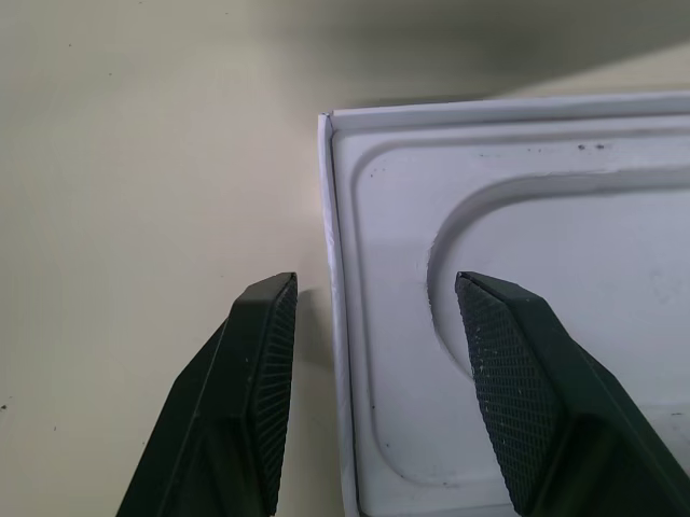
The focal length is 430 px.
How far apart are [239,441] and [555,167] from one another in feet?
0.34

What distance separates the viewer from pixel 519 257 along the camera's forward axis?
0.11 m

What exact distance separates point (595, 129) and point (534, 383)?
8.5 centimetres

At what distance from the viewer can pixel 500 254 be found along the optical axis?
11.2cm

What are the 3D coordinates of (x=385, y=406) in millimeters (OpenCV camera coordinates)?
(10, 33, 95)

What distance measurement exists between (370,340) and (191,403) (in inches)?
1.86

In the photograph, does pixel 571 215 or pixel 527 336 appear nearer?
pixel 527 336

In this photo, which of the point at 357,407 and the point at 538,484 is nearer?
the point at 538,484

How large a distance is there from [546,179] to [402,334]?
0.06 meters

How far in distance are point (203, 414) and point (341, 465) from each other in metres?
0.04

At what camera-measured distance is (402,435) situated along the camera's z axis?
0.309 feet

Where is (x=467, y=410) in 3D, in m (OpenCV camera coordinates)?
(0.029, 0.034, 0.095)

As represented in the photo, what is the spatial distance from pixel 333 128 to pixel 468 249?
0.05 metres

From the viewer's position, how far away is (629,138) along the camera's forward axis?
117mm

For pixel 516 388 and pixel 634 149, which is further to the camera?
pixel 634 149

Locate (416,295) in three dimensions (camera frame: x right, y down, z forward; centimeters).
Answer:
(1.9, 0.9, 10.2)

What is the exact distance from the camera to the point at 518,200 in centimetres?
11.6

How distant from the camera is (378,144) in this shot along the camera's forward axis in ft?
0.38

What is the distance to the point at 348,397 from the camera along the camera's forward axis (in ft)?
0.31

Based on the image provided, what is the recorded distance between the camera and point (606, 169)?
0.374ft

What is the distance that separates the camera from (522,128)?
0.382 ft
